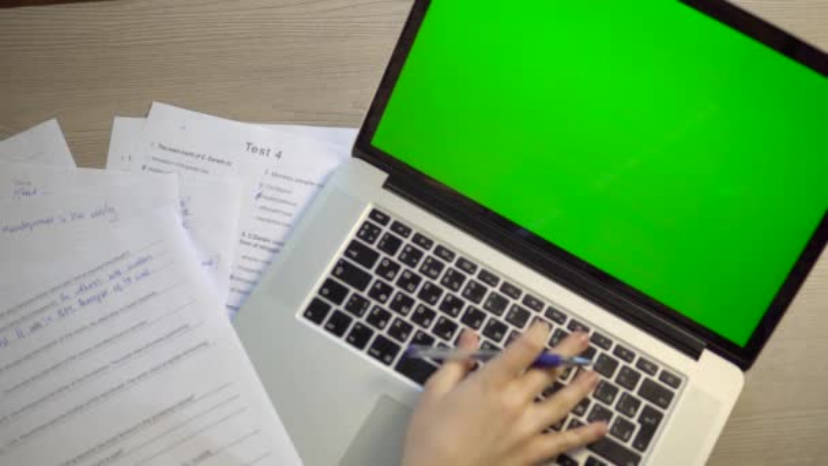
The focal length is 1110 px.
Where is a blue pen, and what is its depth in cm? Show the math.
Position in the image: (490, 354)
Edge pixels: (406, 350), (591, 363)
Span in pixels = sqrt((591 - 406)^2 + (363 - 350)^2) = 185 px
Real span ≈ 13.8 cm
Depth = focal length * real span / span in pixels = 1110 * 13.8 / 185 = 82.8 cm
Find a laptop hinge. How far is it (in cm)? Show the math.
Position in the image: (549, 267)
Edge pixels: (388, 177), (702, 349)
Span in pixels = sqrt((702 - 388)^2 + (349 - 177)^2) = 358 px
Real span ≈ 28.2 cm
Depth = focal length * real span / span in pixels = 1110 * 28.2 / 358 = 87.4 cm
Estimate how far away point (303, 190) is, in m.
0.946
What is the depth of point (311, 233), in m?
0.884
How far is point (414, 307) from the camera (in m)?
0.866
